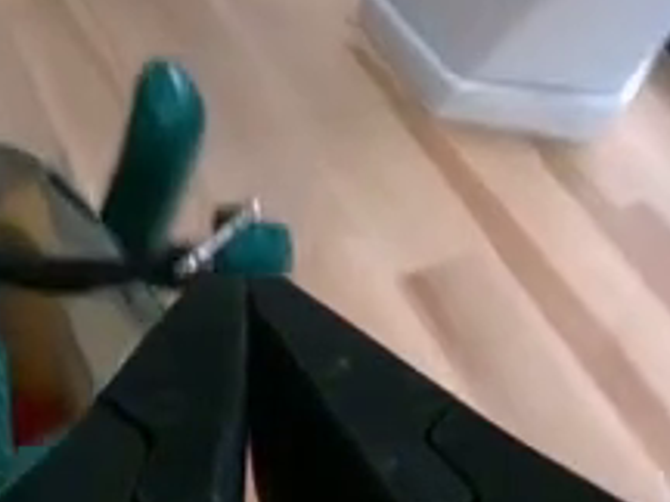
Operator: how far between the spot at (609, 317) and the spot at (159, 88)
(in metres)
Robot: ~0.252 metres
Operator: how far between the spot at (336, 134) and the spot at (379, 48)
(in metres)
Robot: ~0.054 metres
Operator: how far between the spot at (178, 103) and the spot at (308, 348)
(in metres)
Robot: ~0.092 metres
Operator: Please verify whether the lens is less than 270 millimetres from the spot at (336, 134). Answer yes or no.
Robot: No
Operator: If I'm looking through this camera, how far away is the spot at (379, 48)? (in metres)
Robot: Depth: 0.439 metres.
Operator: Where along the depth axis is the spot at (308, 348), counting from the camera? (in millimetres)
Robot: Somewhere near 86 millimetres.
